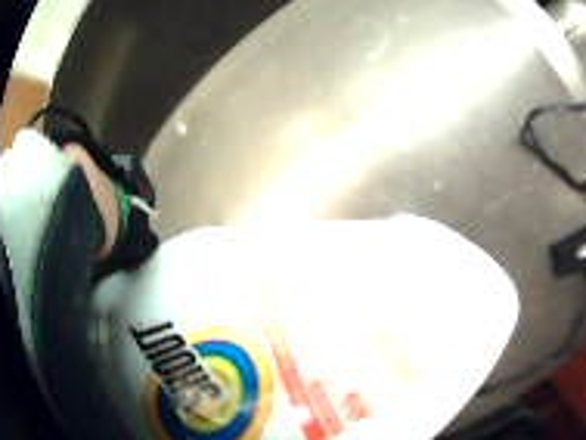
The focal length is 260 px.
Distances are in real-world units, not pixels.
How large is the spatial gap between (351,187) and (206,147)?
21.5cm

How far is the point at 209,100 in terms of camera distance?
0.34m

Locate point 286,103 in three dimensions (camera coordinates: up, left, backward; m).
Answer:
(0.135, 0.014, -0.286)

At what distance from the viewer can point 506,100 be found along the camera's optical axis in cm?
17.6

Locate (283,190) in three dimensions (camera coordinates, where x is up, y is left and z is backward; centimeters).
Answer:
(3.3, 1.1, -29.8)

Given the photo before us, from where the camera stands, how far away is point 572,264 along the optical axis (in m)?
0.16

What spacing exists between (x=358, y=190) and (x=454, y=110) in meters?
0.14

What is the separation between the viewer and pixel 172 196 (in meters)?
0.39

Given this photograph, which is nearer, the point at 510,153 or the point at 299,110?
the point at 510,153

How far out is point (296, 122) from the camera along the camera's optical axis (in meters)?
0.28

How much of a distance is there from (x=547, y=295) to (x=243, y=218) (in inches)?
15.21

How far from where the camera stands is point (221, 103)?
1.080ft

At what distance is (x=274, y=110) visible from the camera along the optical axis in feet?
0.96

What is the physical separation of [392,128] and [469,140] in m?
0.08

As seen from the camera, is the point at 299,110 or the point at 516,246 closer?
the point at 516,246

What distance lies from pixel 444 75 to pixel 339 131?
0.13m

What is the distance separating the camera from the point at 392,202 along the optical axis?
0.25 meters

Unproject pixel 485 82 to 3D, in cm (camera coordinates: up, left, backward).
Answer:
(14.5, -19.3, -18.2)

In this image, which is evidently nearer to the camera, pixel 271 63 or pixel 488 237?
pixel 488 237

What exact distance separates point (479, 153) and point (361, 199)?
135 millimetres

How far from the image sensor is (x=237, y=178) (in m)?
0.33
